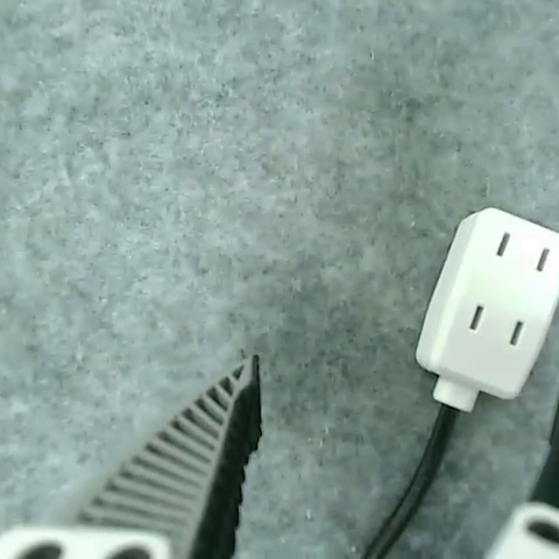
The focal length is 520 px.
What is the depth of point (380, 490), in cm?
15.8
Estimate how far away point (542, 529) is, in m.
0.074
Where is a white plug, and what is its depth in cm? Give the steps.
Pixel: (502, 278)
Edge pixels: (455, 406), (524, 221)
Size in the image = √((524 - 455)² + (406 - 221)²) = 197 px
Real size ≈ 5.7 cm
Depth = focal length · real size / size in the image = 520 · 5.7 / 197 = 15.0 cm
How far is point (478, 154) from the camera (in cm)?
17.4
